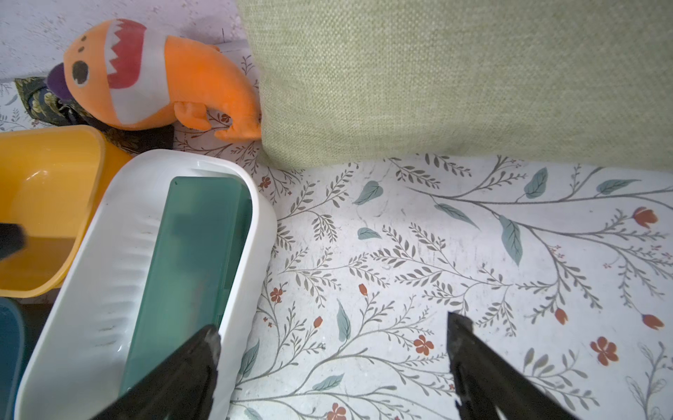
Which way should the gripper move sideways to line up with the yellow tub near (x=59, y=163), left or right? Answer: left
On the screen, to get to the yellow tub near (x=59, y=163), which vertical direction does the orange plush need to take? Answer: down
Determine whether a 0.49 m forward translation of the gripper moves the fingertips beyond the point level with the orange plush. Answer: yes
